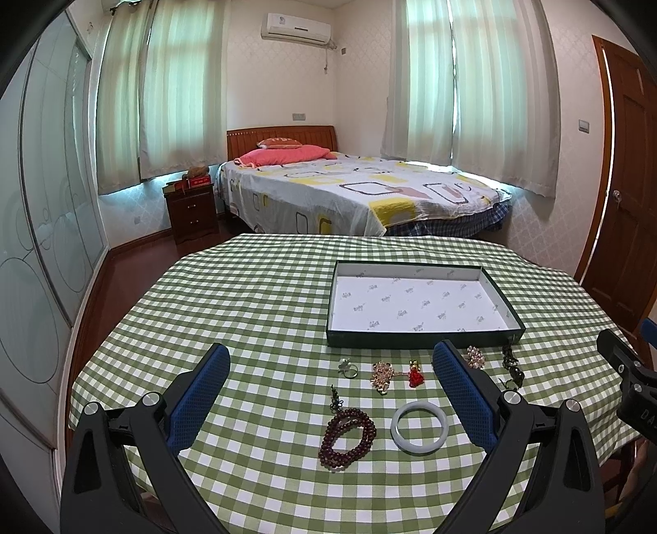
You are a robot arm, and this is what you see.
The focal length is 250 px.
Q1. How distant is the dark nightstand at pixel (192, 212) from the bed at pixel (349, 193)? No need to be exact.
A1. 170 cm.

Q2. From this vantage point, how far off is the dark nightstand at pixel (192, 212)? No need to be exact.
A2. 196 cm.

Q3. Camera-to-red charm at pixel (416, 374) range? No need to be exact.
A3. 30 cm.

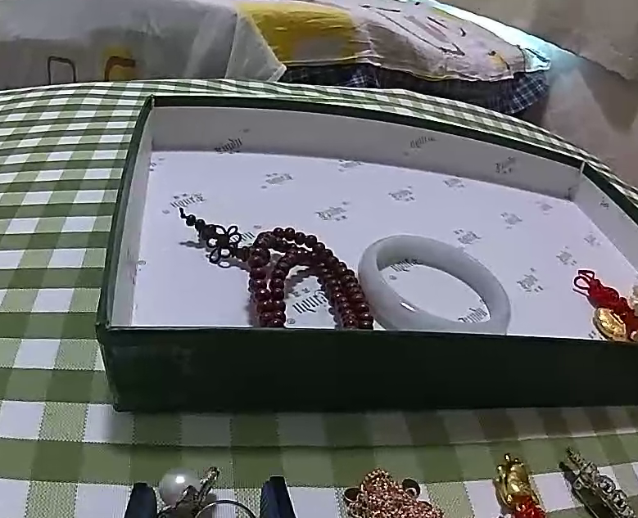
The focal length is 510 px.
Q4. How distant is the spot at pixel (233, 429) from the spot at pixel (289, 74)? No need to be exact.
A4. 58 cm.

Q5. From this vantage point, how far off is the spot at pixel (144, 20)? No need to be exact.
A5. 63 cm.

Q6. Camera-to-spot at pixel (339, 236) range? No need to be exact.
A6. 24 cm.

